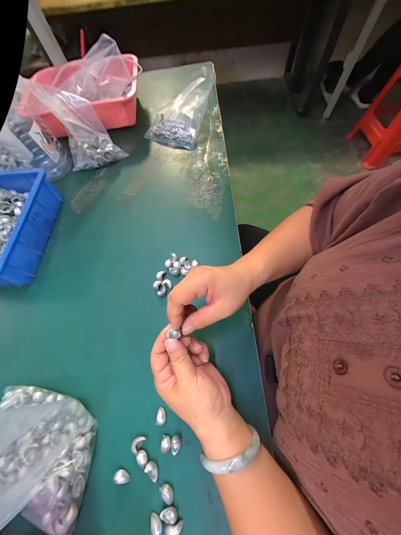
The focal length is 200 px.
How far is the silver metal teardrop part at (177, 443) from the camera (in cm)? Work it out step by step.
Edges: (176, 434), (175, 455)
Physical size ≈ 2.8 cm
Apparent size = sqrt((176 - 175)^2 + (455 - 434)^2) = 21 px
Depth = focal length * physical size / apparent size = 200 * 2.8 / 21 = 26.7 cm
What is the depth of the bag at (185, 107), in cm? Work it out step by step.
Edges: (207, 63), (181, 149)
Physical size ≈ 22.8 cm
Apparent size = sqrt((207 - 181)^2 + (149 - 63)^2) = 90 px
Depth = focal length * physical size / apparent size = 200 * 22.8 / 90 = 50.7 cm
